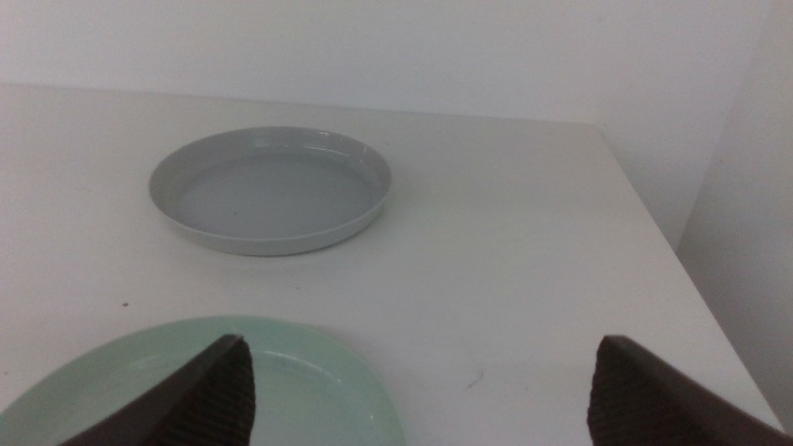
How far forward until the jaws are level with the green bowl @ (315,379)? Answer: 147 millimetres
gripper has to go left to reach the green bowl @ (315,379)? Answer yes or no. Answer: yes
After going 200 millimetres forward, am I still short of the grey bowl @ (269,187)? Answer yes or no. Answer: yes
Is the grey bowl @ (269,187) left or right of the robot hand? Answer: left
